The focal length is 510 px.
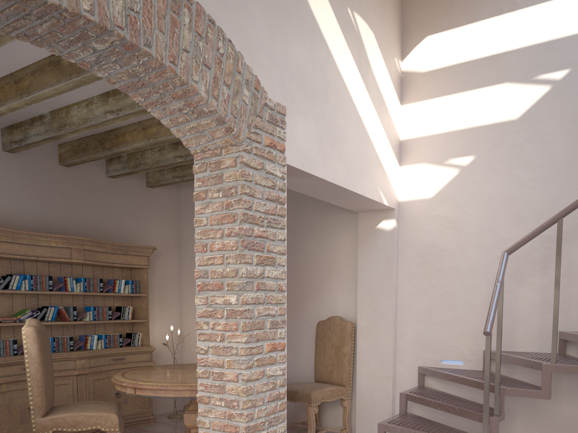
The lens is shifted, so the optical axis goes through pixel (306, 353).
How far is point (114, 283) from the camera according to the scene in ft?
17.7

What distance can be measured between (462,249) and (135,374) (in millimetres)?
3075

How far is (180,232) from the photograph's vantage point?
6.40m

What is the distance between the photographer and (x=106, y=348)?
211 inches

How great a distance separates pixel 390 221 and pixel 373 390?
163cm

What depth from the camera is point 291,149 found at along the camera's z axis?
10.9 feet

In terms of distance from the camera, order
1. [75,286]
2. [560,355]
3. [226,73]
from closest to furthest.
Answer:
[226,73] < [560,355] < [75,286]

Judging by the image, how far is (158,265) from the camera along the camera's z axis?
20.1 ft

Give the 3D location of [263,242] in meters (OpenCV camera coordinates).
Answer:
(-0.26, -0.67, 3.10)

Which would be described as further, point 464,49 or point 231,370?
point 464,49

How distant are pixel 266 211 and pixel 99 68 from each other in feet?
3.65

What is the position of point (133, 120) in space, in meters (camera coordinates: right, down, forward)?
(-1.47, -1.98, 4.35)

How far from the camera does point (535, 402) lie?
4.34m

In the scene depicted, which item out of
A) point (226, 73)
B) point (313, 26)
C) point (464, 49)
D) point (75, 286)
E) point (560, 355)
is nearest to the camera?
point (226, 73)

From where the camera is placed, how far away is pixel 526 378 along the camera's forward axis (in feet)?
14.3

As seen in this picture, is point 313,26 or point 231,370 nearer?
point 231,370

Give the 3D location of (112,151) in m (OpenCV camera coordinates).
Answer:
(-1.74, -1.81, 4.58)

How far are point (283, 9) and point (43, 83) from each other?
160 cm

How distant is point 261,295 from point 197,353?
0.55 m

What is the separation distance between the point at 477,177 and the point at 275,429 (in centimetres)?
288

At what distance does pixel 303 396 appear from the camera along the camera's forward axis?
4780 millimetres

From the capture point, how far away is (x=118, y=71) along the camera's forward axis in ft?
8.16

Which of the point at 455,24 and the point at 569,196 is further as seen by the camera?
the point at 455,24
